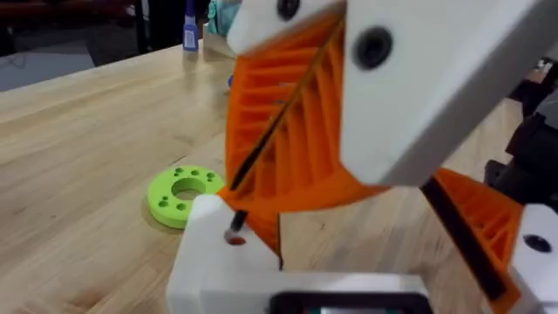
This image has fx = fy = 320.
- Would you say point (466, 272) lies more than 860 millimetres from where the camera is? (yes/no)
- No
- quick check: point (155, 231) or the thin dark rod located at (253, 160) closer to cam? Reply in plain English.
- The thin dark rod located at (253, 160), by the look of it.
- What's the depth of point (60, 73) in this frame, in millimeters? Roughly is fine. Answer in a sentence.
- I'd say 1249 millimetres.
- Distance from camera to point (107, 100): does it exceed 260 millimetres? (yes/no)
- Yes
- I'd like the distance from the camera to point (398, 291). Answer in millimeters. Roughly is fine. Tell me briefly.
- Maybe 82 millimetres.
